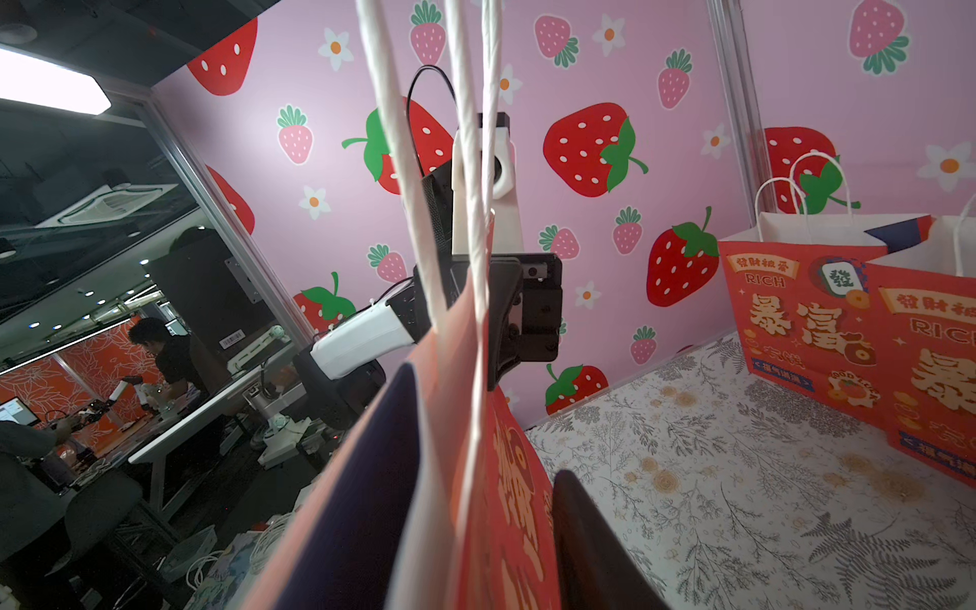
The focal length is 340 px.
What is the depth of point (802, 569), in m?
0.407
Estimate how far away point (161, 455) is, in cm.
75.4
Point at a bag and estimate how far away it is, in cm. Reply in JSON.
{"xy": [794, 263], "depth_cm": 49.4}
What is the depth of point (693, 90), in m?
0.682
